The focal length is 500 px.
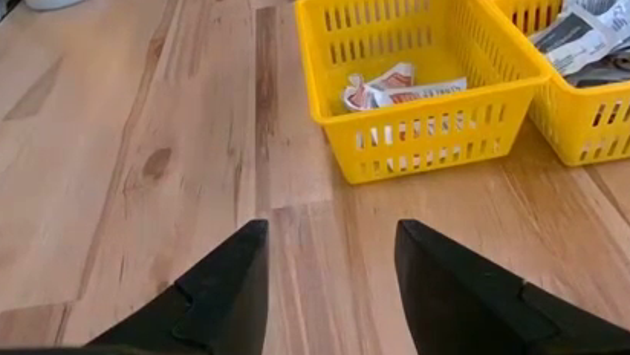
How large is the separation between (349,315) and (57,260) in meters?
0.164

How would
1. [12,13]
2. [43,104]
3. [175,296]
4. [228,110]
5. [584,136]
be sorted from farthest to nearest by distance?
[12,13] → [43,104] → [228,110] → [584,136] → [175,296]

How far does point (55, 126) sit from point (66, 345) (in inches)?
8.10

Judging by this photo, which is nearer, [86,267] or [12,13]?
[86,267]

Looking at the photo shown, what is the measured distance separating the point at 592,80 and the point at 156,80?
1.022 ft

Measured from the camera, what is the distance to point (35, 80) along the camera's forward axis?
43.7cm

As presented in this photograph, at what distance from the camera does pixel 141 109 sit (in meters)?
0.373

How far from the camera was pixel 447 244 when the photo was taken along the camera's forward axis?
3.67 inches

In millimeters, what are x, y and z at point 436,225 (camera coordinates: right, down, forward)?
(60, 24, 252)

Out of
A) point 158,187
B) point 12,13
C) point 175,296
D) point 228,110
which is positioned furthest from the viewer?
point 12,13

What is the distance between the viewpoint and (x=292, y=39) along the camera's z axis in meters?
0.423

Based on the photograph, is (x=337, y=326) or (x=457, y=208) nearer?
(x=337, y=326)

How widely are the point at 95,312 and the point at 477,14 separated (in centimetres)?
26.8

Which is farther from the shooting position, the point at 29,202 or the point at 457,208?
the point at 29,202

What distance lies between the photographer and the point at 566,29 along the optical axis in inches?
11.31

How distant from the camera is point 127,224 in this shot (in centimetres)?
28.3

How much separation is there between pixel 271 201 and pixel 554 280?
5.67 inches

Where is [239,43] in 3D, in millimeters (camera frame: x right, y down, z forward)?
(-67, -118, 431)

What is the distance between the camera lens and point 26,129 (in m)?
0.376

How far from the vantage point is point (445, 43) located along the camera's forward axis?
1.180 ft

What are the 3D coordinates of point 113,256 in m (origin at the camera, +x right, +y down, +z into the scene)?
(-0.109, 0.042, 0.265)

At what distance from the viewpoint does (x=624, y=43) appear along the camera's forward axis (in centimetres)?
27.9

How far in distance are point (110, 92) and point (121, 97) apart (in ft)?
0.054
